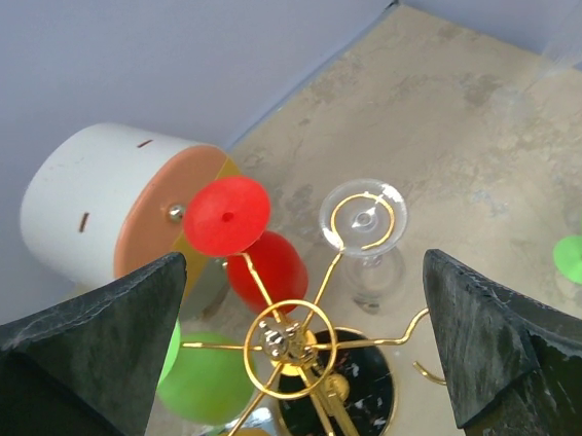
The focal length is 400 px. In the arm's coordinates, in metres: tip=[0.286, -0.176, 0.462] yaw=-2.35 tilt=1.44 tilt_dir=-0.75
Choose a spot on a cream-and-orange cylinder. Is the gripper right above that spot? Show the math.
Cream-and-orange cylinder: pixel (99, 200)
Spot straight below the gripper: (376, 406)
Gap right in the picture: about -0.274 m
Gap up in the picture: about 0.181 m
Picture right, in the arm's axes = (cos(yaw), sin(yaw)) = (cos(-2.35), sin(-2.35)) = (-0.703, -0.711)
Picture up, in the arm's axes = (-sin(yaw), cos(yaw)) = (0.711, -0.703)
Move = gap right * picture right + gap up * picture up = -0.274 * (-0.703, -0.711) + 0.181 * (0.711, -0.703) = (0.321, 0.068) m
Target = tip + move = (0.286, -0.176) + (0.321, 0.068) = (0.607, -0.108) m
Length of the move = sqrt(0.321^2 + 0.068^2) = 0.328 m
Lined up (within 0.02 m)? 0.328 >= 0.02, so no
